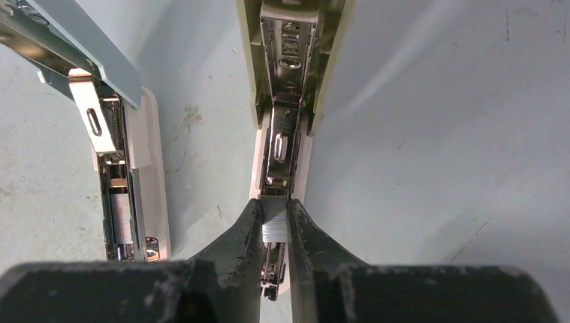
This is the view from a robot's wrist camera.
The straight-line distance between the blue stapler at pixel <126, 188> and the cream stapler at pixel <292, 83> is 10 cm.
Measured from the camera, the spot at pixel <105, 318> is 3 cm away.
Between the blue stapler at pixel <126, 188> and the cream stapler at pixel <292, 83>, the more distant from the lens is the blue stapler.
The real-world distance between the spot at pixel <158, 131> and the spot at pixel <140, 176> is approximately 3 cm.
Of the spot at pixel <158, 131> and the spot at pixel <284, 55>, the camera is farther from the spot at pixel <158, 131>.
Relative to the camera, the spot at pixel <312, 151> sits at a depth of 18 cm.
